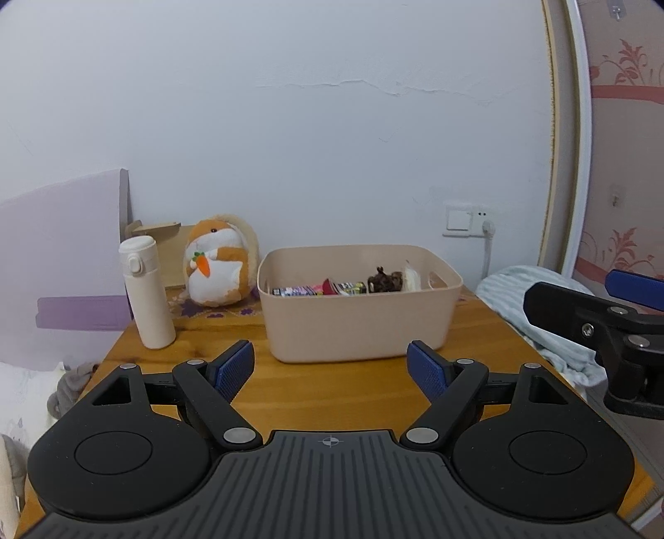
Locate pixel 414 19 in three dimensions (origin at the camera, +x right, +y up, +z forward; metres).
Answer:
(0.208, 0.622, 0.553)

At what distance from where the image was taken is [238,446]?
58 mm

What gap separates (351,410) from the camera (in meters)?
0.35

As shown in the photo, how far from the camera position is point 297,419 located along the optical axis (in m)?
0.34

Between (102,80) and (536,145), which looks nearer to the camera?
(102,80)

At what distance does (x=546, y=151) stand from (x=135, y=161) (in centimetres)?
114.0

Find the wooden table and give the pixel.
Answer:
(332, 398)

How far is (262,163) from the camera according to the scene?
0.66 metres

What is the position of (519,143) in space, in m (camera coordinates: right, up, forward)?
(0.539, 0.364, 0.706)

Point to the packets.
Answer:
[318,289]

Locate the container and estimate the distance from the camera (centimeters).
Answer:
(357, 324), 40.4 centimeters

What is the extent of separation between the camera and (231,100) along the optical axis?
1.941 feet

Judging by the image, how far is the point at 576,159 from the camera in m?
0.69

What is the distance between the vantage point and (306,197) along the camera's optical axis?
0.70 meters

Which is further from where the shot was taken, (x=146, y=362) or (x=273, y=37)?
(x=273, y=37)

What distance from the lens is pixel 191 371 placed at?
0.294 feet

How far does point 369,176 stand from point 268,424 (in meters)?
0.57

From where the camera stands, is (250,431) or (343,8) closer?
(250,431)

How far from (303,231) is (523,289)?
0.54 meters

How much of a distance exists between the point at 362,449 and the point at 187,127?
2.398 ft
